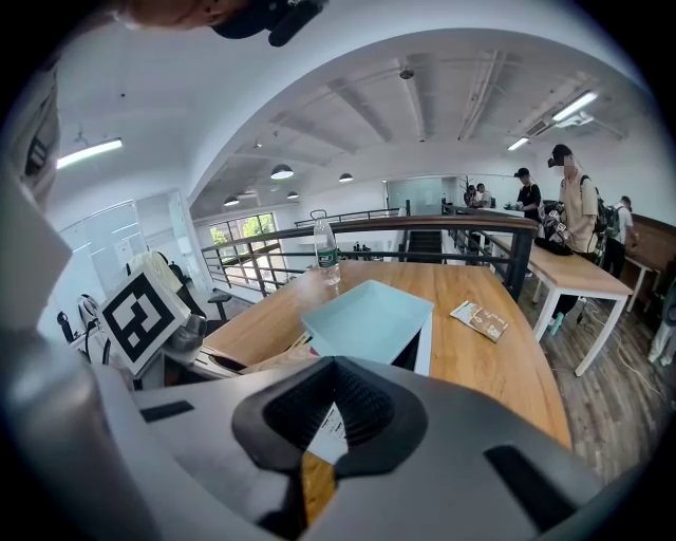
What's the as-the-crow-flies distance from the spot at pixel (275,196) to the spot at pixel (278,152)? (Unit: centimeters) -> Around 274.3 centimeters.
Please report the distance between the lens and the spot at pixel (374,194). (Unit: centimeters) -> Around 586.8 centimeters.
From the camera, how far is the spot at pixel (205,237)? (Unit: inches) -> Around 173.8 inches.
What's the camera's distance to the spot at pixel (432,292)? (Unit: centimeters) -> Around 53.1 centimeters.
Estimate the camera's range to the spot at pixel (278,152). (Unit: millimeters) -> Around 3834 millimeters.
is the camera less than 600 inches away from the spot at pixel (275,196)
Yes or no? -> Yes.
